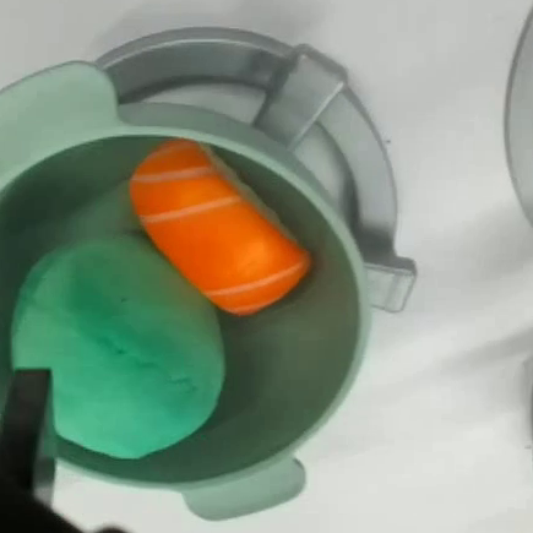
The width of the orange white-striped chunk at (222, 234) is 3 centimetres.
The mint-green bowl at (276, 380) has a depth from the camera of 28 centimetres.
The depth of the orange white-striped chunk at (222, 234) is 25 centimetres.
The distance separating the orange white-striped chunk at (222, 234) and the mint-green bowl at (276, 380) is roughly 6 centimetres.
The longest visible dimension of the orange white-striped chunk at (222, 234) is 6 centimetres.
